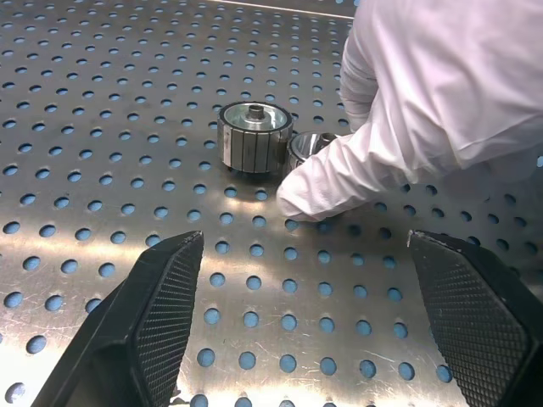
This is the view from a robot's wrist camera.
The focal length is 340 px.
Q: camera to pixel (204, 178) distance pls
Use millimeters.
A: 249 millimeters
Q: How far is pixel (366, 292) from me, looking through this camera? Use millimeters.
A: 209 millimeters
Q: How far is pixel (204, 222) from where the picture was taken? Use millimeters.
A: 226 millimeters
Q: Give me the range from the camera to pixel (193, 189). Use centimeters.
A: 24.2 centimeters
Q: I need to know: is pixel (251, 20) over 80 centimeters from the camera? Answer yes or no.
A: No
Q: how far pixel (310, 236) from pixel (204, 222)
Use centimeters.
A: 7.3 centimeters
